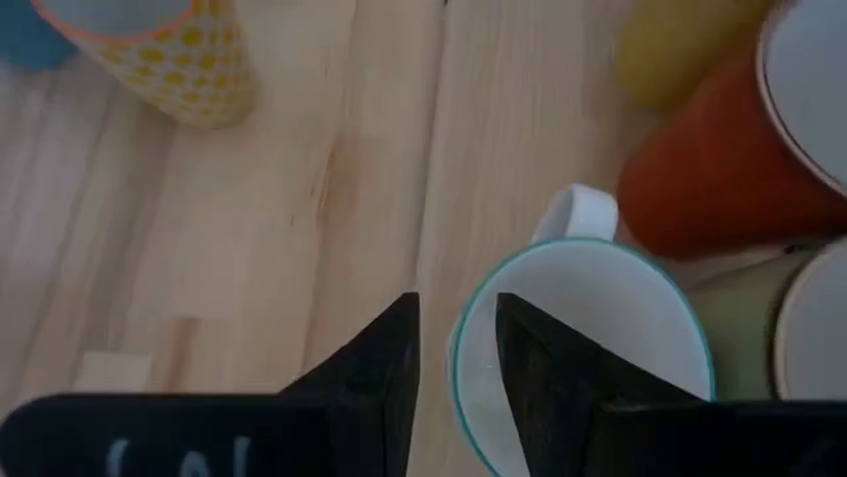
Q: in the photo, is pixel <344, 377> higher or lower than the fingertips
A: Lower.
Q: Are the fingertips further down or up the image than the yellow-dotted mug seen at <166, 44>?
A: Down.
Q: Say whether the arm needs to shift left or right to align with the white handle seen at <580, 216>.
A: right
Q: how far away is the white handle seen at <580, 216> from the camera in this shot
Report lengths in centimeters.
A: 15.9
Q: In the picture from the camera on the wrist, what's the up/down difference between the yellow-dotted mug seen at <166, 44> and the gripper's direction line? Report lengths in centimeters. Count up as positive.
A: 7.6
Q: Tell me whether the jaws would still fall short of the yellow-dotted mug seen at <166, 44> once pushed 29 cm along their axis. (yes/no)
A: No.
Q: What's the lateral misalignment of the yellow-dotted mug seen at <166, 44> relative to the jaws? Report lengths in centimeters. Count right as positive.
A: -13.7
